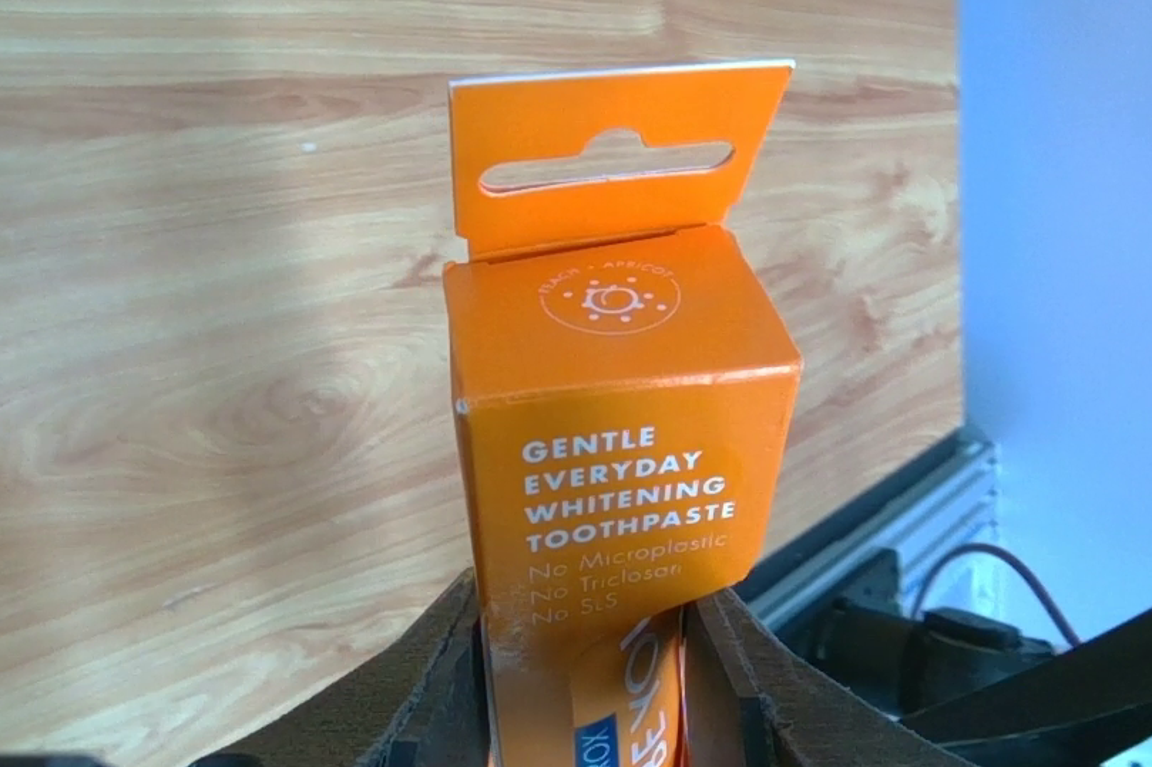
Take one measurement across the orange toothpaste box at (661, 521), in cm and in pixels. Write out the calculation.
True size ≈ 3.6 cm
Endpoints: (470, 527), (766, 518)
Size in pixels = √((766 - 470)² + (527 - 518)²) = 296 px
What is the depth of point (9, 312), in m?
0.251
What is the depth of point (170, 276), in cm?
28.2
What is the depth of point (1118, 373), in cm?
70.8
